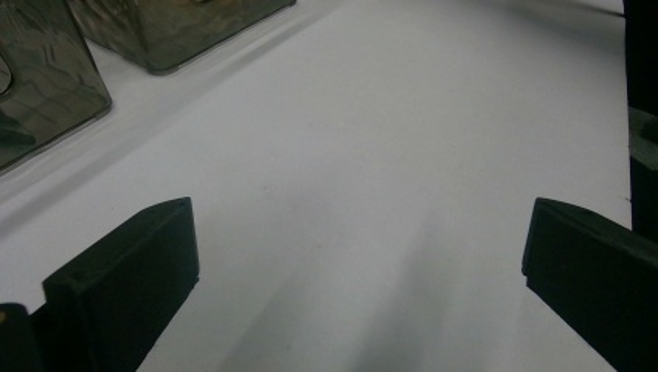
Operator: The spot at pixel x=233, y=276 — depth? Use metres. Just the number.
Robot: 0.131
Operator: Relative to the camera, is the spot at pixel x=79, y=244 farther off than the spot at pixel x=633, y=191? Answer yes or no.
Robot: No
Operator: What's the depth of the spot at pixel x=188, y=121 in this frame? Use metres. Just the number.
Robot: 0.182
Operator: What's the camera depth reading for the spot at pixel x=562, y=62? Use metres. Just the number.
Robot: 0.271
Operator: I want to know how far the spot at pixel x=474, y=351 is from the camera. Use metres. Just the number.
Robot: 0.124
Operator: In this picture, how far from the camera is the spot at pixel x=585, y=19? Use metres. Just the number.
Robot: 0.331
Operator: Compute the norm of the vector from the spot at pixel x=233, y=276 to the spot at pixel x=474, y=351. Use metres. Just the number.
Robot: 0.095
